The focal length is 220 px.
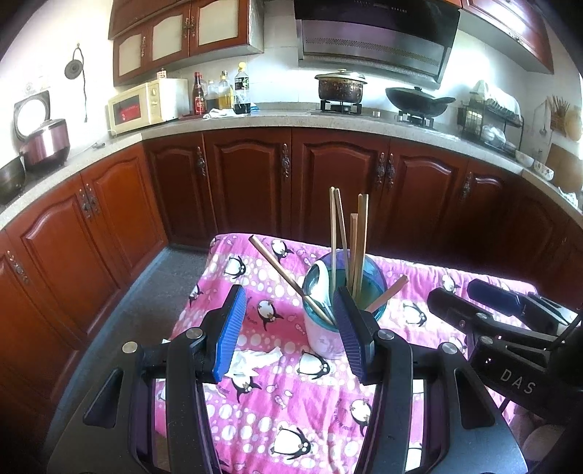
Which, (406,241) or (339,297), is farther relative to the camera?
(406,241)

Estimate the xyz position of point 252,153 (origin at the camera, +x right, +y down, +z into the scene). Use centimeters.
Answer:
(-15.3, -36.2, 90.4)

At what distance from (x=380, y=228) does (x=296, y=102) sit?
91.2 centimetres

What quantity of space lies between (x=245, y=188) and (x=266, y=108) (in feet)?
2.066

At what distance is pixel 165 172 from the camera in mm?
1017

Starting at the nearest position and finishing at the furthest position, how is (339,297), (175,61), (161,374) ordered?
1. (161,374)
2. (339,297)
3. (175,61)

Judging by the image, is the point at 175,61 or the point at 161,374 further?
the point at 175,61

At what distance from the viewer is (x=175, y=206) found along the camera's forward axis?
3.730ft

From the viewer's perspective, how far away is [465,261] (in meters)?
0.989

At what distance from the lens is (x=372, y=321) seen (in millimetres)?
89

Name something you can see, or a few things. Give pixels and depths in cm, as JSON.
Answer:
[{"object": "crumpled white tissue", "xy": [251, 361], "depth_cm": 29.2}, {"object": "pink penguin cloth", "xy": [288, 412], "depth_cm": 24.9}, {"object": "microwave", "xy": [146, 104], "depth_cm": 95.0}]

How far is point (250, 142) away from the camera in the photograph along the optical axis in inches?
34.55

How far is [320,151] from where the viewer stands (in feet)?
2.791

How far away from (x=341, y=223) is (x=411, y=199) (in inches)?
29.83

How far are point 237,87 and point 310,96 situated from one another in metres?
0.495

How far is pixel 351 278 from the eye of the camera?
0.326 metres

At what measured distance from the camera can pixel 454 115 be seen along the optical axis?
1.013 m

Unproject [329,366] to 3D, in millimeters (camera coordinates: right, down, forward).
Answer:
(67, 204, 313)
